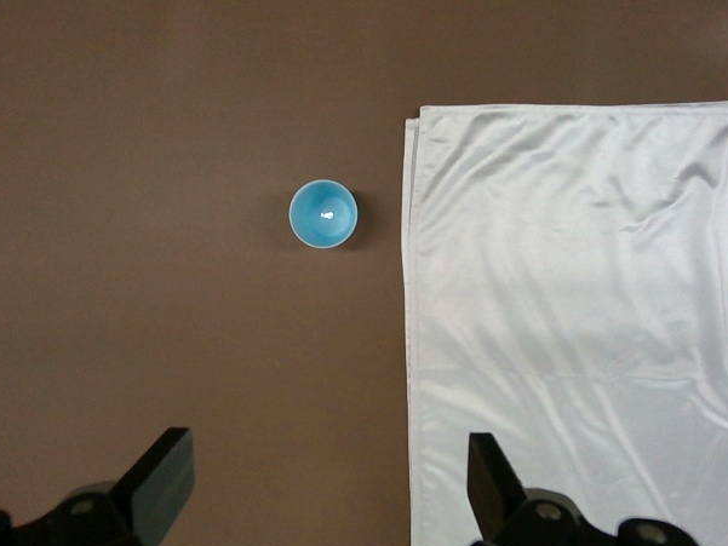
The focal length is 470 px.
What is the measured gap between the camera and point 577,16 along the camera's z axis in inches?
22.77

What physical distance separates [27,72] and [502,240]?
65.3 cm

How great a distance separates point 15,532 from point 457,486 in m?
0.609

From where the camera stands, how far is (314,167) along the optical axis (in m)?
0.605

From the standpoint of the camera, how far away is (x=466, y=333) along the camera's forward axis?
0.613 m

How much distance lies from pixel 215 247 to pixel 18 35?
371 mm

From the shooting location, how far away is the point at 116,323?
2.057ft

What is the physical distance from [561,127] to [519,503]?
1.872 ft

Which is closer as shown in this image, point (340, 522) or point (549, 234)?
point (549, 234)

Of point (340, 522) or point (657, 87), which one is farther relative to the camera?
point (340, 522)

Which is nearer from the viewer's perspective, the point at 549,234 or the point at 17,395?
the point at 549,234

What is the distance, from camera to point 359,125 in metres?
0.598

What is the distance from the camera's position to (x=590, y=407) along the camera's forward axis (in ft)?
2.016

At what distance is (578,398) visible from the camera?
61.4cm

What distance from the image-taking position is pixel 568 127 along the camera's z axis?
0.587 m

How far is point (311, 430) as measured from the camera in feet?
2.067

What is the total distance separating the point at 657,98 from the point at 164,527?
2.234ft

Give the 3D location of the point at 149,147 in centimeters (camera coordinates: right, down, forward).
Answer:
(-28.0, -16.5, 60.9)

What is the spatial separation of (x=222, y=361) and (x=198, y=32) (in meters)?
0.428

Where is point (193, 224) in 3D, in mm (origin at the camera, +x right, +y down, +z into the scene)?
(-225, -64, 615)

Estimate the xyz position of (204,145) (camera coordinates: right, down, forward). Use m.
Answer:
(-0.208, -0.165, 0.607)
